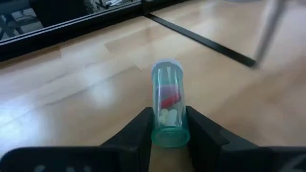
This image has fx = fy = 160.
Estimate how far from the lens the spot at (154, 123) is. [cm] 9.2
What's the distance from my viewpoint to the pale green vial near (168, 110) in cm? 9.4
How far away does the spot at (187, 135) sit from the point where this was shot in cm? 8.6
